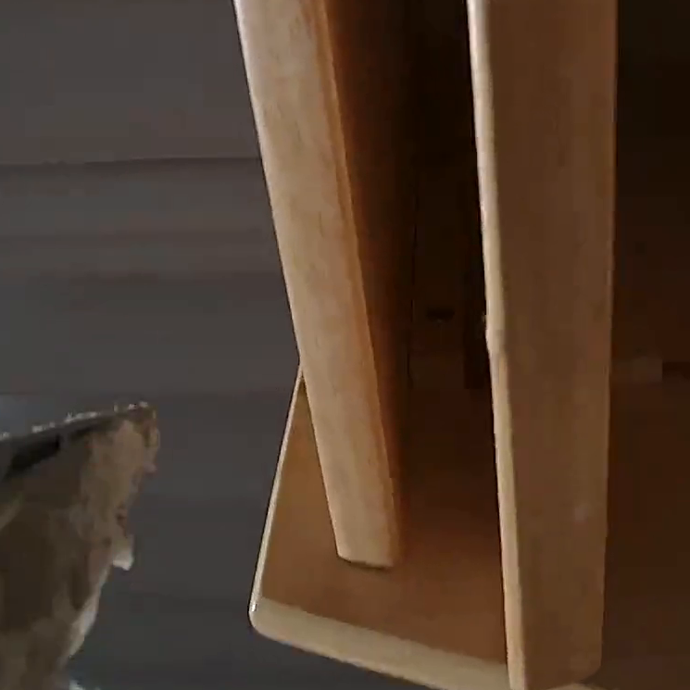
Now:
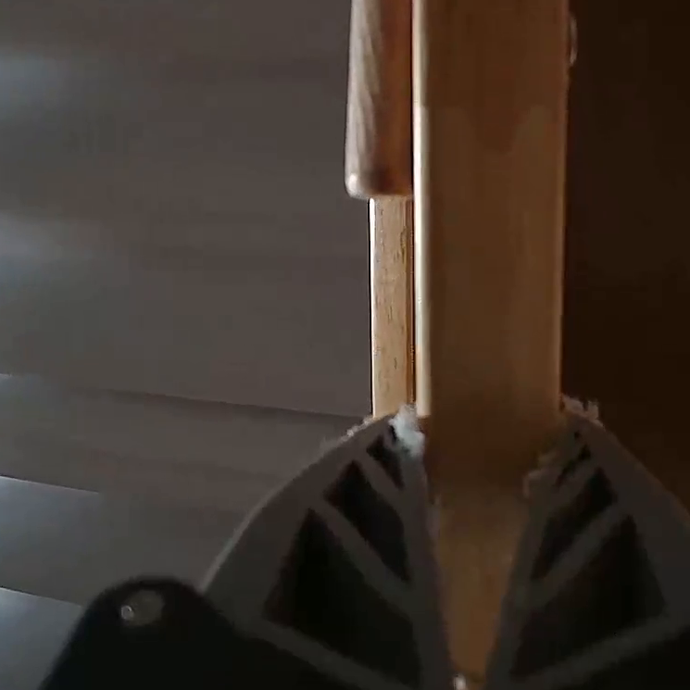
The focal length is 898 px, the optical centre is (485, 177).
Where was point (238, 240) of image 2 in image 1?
out of view
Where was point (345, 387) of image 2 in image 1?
[221, 125]
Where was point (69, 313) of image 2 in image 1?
out of view
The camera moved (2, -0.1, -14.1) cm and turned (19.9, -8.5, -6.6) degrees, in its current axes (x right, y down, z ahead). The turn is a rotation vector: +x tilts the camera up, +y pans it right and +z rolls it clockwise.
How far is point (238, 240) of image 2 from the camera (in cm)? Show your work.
Same point in image 1: out of view, so can't triangulate
Depth ≈ 119.0 cm
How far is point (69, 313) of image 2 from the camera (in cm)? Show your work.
Same point in image 1: out of view, so can't triangulate
Depth ≈ 124.6 cm
